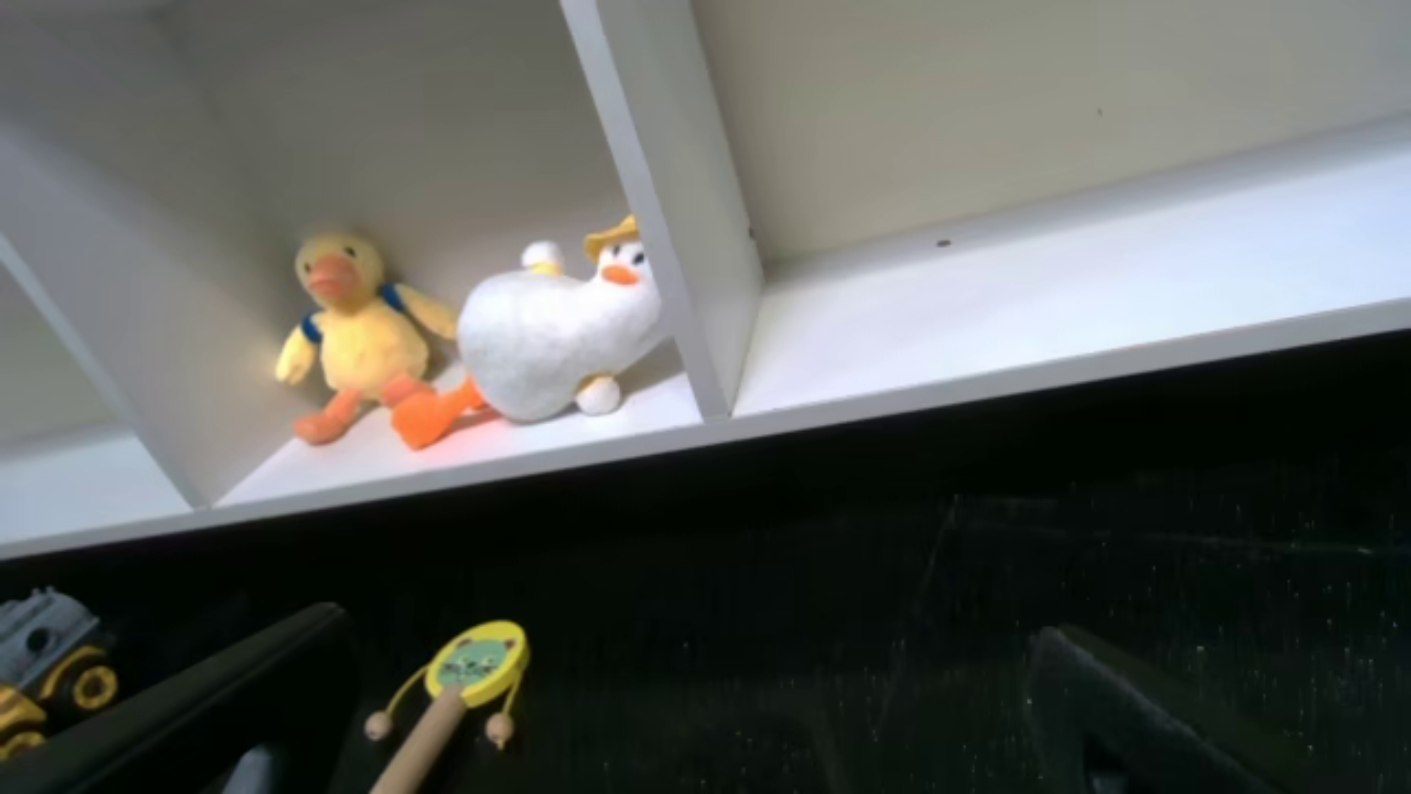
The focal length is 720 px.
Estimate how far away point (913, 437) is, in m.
0.420
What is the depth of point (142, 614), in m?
0.528
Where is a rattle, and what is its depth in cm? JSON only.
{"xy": [477, 664], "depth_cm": 34.3}
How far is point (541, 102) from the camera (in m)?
0.427
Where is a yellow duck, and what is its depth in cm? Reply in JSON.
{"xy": [375, 356], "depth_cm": 45.2}
